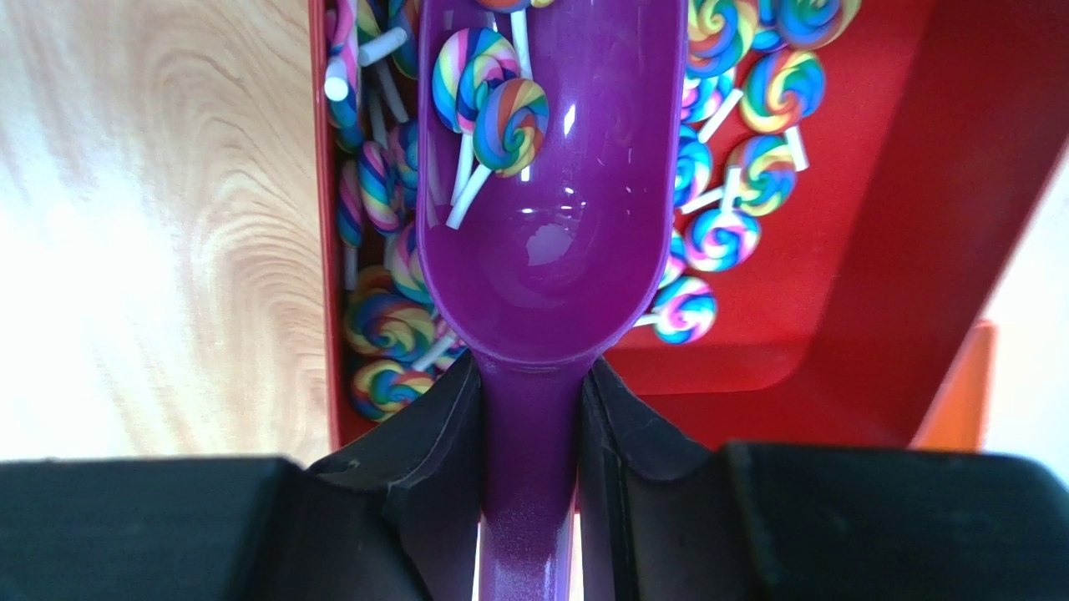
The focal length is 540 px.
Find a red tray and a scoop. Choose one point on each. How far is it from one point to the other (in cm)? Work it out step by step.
Red tray: pixel (852, 301), depth ≈ 20.2 cm
Scoop: pixel (544, 274), depth ≈ 12.0 cm
Difference in the image plane ≈ 11.9 cm
Depth difference = 20.2 - 12.0 = 8.2 cm
Total distance = √(difference in the image plane² + depth difference²) = √(11.9² + 8.2²) = 14.5 cm
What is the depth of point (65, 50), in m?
0.122
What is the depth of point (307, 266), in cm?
16.5
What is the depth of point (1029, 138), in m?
0.146
